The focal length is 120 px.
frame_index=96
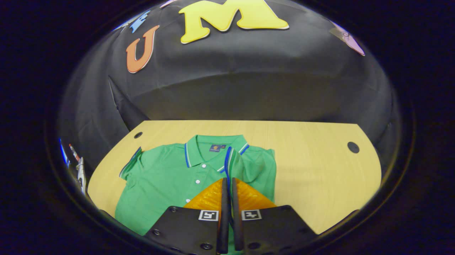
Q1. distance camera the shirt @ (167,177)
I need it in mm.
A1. 218 mm

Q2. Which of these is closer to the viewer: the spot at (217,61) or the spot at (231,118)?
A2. The spot at (217,61)

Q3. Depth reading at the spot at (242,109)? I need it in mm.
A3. 372 mm

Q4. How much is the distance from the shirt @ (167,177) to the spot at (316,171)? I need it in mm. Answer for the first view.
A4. 339 mm

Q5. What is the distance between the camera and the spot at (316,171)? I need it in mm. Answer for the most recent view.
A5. 175 mm

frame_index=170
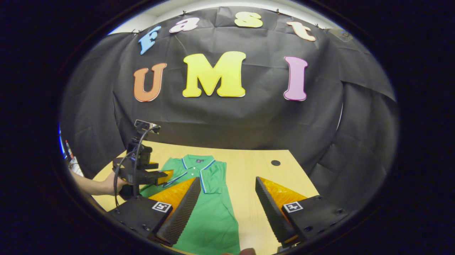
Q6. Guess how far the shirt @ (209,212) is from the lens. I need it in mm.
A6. 275 mm

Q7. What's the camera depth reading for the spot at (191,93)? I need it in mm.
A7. 586 mm

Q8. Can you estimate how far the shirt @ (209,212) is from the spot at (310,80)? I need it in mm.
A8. 880 mm

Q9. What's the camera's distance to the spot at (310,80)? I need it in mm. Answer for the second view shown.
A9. 485 mm

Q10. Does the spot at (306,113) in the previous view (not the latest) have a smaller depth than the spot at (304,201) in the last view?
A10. No

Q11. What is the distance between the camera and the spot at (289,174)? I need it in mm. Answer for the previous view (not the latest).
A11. 193 mm

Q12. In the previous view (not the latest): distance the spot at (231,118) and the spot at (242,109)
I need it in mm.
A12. 63 mm

